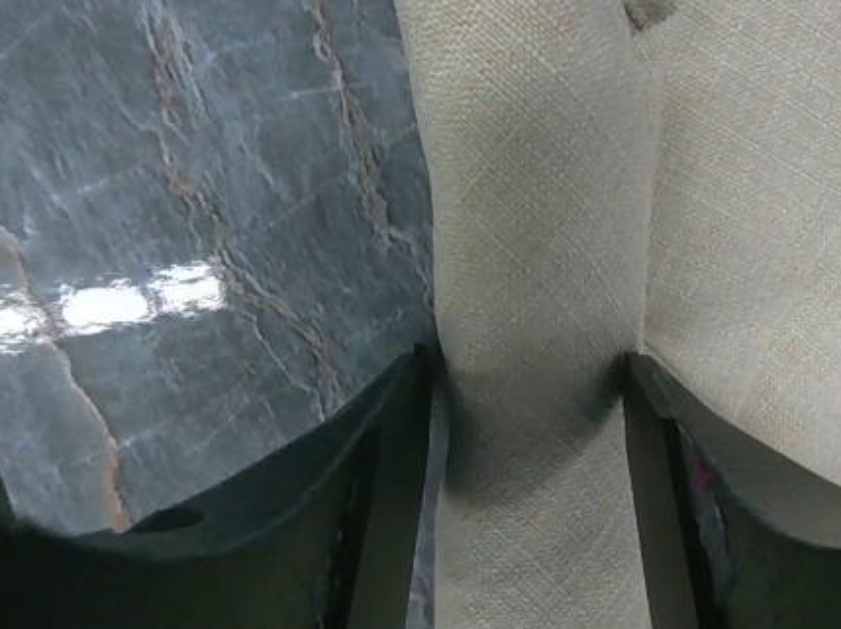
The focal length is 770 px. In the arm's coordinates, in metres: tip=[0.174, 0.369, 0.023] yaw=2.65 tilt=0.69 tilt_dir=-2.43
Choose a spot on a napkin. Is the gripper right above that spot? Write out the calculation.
Napkin: at (522, 187)
Spot straight below the gripper: (525, 373)
Error right in the image ≈ -0.005 m
Error up in the image ≈ 0.038 m
Image right, in the arm's axes = (cos(yaw), sin(yaw)) = (cos(2.65), sin(2.65)) = (-0.882, 0.472)
Image up, in the arm's axes = (-sin(yaw), cos(yaw)) = (-0.472, -0.882)
Move = error right × image right + error up × image up = -0.005 × (-0.882, 0.472) + 0.038 × (-0.472, -0.882) = (-0.014, -0.036) m
Target = tip + move = (0.174, 0.369) + (-0.014, -0.036) = (0.160, 0.333) m
Distance to move = √((-0.014)² + (-0.036)²) = 0.039 m
Lined up (within 0.02 m)? 0.039 ≥ 0.02, so no
